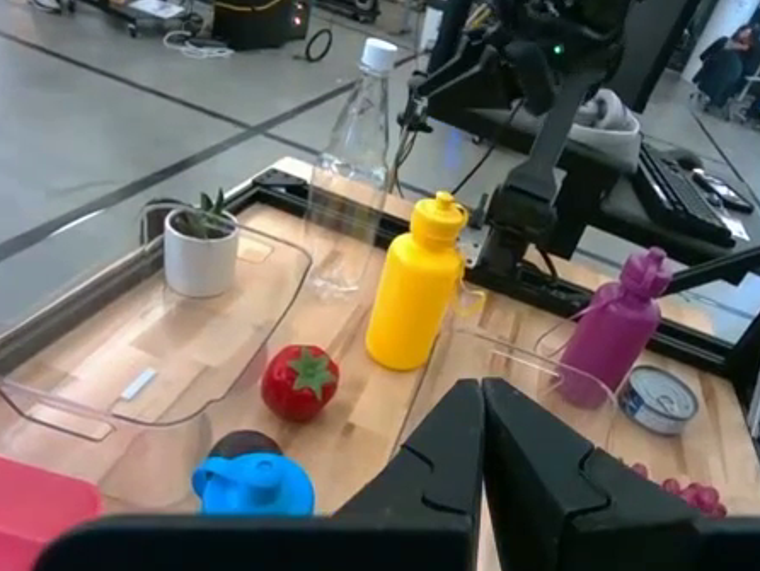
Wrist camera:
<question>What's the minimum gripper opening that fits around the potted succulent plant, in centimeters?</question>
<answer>It measures about 7.2 cm.</answer>
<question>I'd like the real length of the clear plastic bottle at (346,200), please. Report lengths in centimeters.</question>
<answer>Around 28.8 cm long.</answer>
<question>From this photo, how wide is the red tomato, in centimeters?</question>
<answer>6.5 cm or so.</answer>
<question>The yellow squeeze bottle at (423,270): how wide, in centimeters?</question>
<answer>Something like 7.6 cm.</answer>
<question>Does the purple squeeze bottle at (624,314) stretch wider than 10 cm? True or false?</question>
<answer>false</answer>
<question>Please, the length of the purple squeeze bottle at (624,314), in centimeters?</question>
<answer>It's about 15.4 cm long.</answer>
